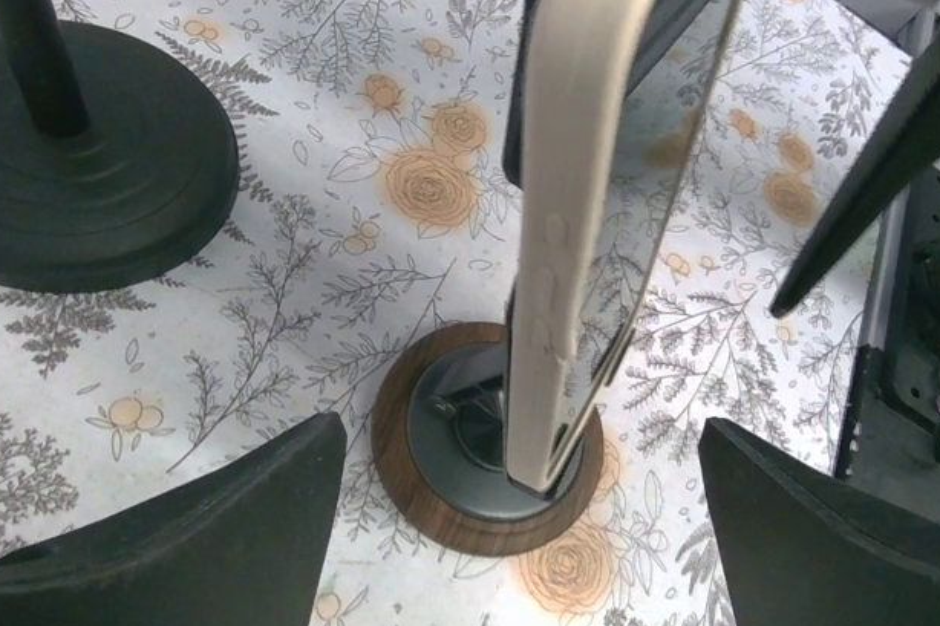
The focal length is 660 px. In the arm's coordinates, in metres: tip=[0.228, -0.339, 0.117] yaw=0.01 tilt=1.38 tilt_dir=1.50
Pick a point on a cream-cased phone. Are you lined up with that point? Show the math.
Cream-cased phone: at (605, 136)
Going straight down, the gripper lands at: (524, 429)
Offset right in the picture ~ -0.019 m, after correcting for the viewing angle (in raw pixels, the point is right of the landing spot)
Offset up in the picture ~ 0.005 m
Picture right, in the arm's axes = (cos(yaw), sin(yaw)) = (cos(0.01), sin(0.01)) = (1.000, 0.010)
Picture up, in the arm's axes = (-sin(yaw), cos(yaw)) = (-0.010, 1.000)
Move = offset right * picture right + offset up * picture up = -0.019 * (1.000, 0.010) + 0.005 * (-0.010, 1.000) = (-0.019, 0.005) m
Goal = tip + move = (0.228, -0.339) + (-0.019, 0.005) = (0.209, -0.334) m
Distance to move = sqrt((-0.019)**2 + 0.005**2) = 0.01965 m
Lined up (within 0.02 m)? 0.01965 < 0.02, so yes
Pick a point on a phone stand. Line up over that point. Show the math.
Phone stand: at (60, 147)
Going straight down, the gripper lands at: (524, 429)
Offset right in the picture ~ -0.142 m
Offset up in the picture ~ 0.113 m
Picture right, in the arm's axes = (cos(yaw), sin(yaw)) = (cos(0.01), sin(0.01)) = (1.000, 0.010)
Picture up, in the arm's axes = (-sin(yaw), cos(yaw)) = (-0.010, 1.000)
Move = offset right * picture right + offset up * picture up = -0.142 * (1.000, 0.010) + 0.113 * (-0.010, 1.000) = (-0.143, 0.112) m
Goal = tip + move = (0.228, -0.339) + (-0.143, 0.112) = (0.085, -0.227) m
Distance to move = sqrt((-0.143)**2 + 0.112**2) = 0.182 m
Lined up before the move (within 0.02 m)? 0.182 >= 0.02, so no
